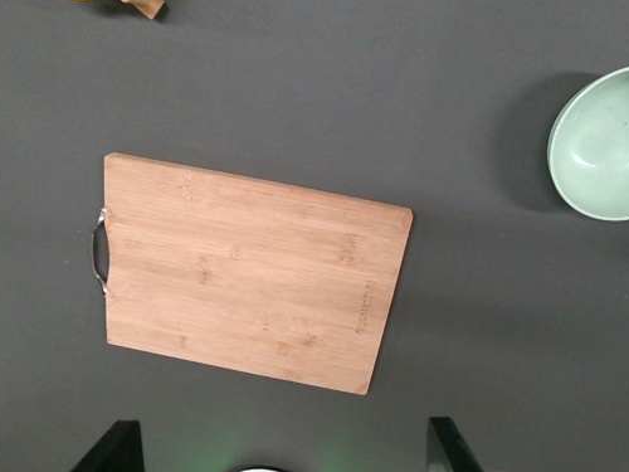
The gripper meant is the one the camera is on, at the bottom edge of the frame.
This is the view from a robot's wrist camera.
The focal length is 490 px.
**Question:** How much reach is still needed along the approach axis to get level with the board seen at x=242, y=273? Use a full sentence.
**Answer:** To be level with the board seen at x=242, y=273, the gripper must still advance 0.391m.

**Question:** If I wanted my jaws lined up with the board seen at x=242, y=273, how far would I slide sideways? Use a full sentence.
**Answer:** In the left-right direction, the board seen at x=242, y=273 is displaced from the claw by 0.075m to the left.

